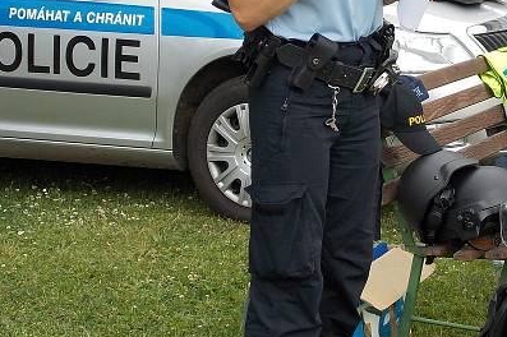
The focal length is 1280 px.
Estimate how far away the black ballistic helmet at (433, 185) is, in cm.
435.5
